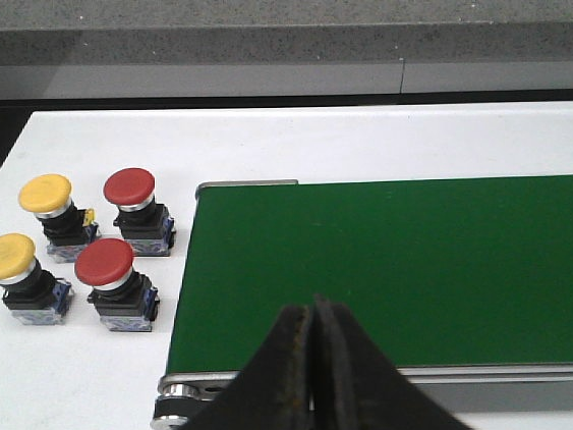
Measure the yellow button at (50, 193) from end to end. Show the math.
Physical span ~ 3.7 cm
Edges: (19, 193), (69, 193)
Apparent span = 69 - 19 = 50 px
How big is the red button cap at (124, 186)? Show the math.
Physical span ~ 3.7 cm
Edges: (104, 186), (154, 186)
Apparent span = 154 - 104 = 50 px
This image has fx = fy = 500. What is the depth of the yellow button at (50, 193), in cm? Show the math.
Distance = focal length * physical span / apparent span = 500 * 3.7 / 50 = 37.0 cm
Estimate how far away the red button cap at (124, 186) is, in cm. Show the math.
Distance = focal length * physical span / apparent span = 500 * 3.7 / 50 = 37.0 cm
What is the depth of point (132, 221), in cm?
40.1
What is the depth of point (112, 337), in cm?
37.9
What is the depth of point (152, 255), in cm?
42.7
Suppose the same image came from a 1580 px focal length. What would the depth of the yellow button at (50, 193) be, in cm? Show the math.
Distance = focal length * physical span / apparent span = 1580 * 3.7 / 50 = 116.9 cm
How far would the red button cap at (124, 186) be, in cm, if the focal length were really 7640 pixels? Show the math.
Distance = focal length * physical span / apparent span = 7640 * 3.7 / 50 = 565.4 cm
